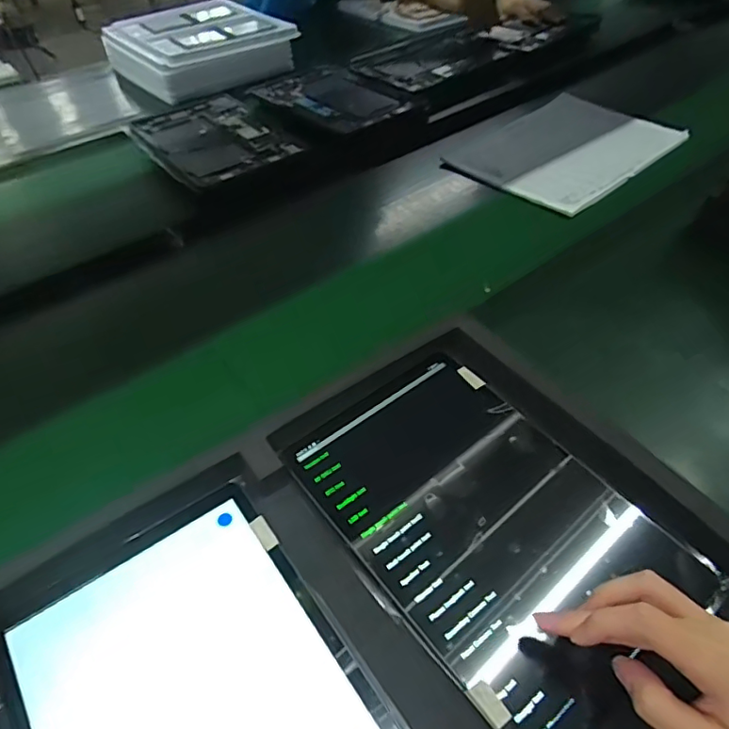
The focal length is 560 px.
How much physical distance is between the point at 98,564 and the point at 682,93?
1.006 metres

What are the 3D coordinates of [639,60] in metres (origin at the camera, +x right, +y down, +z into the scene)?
(0.506, -0.560, 1.027)

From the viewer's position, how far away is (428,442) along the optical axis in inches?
30.65

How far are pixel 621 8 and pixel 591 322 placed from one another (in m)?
0.850

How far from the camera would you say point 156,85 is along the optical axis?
2.993 feet

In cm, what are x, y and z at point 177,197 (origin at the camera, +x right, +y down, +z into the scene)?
(-24.0, -21.5, 71.6)

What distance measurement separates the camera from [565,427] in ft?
1.349

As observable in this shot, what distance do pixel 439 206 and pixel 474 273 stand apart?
15.6 centimetres

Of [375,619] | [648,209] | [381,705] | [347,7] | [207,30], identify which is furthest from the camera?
[347,7]

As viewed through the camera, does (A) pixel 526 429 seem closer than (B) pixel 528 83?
Yes

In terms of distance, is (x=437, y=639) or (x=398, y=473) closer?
(x=437, y=639)

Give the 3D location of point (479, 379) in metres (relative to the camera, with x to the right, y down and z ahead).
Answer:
(0.093, 0.012, 0.451)

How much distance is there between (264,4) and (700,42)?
2.719ft

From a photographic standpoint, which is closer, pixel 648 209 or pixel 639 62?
pixel 648 209

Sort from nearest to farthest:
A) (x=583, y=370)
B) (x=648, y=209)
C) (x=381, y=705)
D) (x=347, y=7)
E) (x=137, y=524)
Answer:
(x=381, y=705) < (x=137, y=524) < (x=648, y=209) < (x=583, y=370) < (x=347, y=7)

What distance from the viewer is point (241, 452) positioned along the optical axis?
395 mm

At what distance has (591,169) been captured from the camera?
69.3cm

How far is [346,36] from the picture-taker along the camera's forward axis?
1.217 meters

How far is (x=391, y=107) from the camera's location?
2.656 ft

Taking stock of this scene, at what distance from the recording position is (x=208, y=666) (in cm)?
39.3

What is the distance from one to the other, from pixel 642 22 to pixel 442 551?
1.155m

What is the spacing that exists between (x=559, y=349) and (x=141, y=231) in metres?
0.546

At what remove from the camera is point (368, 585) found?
0.351 metres
